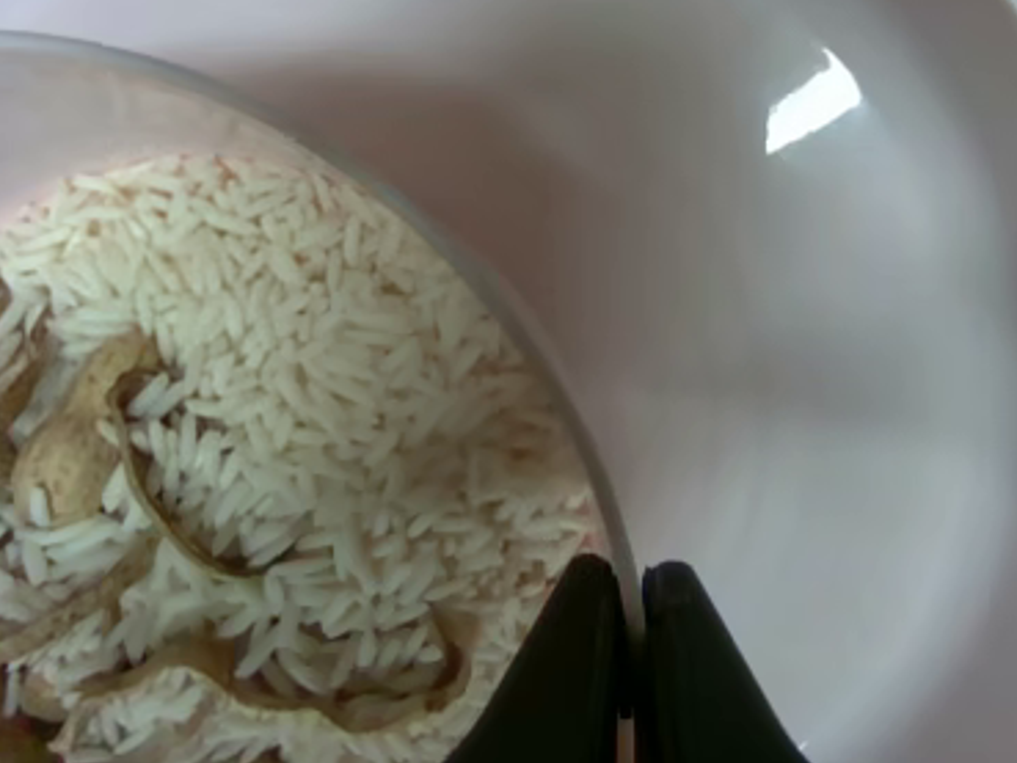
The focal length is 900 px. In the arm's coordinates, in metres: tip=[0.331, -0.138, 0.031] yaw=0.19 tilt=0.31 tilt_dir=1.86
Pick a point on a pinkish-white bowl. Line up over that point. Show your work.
Pinkish-white bowl: pixel (853, 285)
Spot straight below the gripper: (633, 491)
Offset right in the picture ~ 0.029 m
Offset up in the picture ~ 0.030 m
Picture right, in the arm's axes = (cos(yaw), sin(yaw)) = (cos(0.19), sin(0.19)) = (0.982, 0.189)
Picture up, in the arm's axes = (-sin(yaw), cos(yaw)) = (-0.189, 0.982)
Move = offset right * picture right + offset up * picture up = 0.029 * (0.982, 0.189) + 0.030 * (-0.189, 0.982) = (0.023, 0.035) m
Target = tip + move = (0.331, -0.138) + (0.023, 0.035) = (0.354, -0.103) m
Distance to move = sqrt(0.023**2 + 0.035**2) = 0.042 m
Lined up already (within 0.02 m)? 0.042 >= 0.02, so no
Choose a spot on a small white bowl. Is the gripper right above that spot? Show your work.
Small white bowl: pixel (84, 106)
Spot straight below the gripper: (633, 491)
Offset right in the picture ~ -0.067 m
Offset up in the picture ~ 0.052 m
Picture right, in the arm's axes = (cos(yaw), sin(yaw)) = (cos(0.19), sin(0.19)) = (0.982, 0.189)
Picture up, in the arm's axes = (-sin(yaw), cos(yaw)) = (-0.189, 0.982)
Move = offset right * picture right + offset up * picture up = -0.067 * (0.982, 0.189) + 0.052 * (-0.189, 0.982) = (-0.076, 0.038) m
Target = tip + move = (0.331, -0.138) + (-0.076, 0.038) = (0.255, -0.100) m
Distance to move = sqrt((-0.076)**2 + 0.038**2) = 0.085 m
Lined up (within 0.02 m)? 0.085 >= 0.02, so no
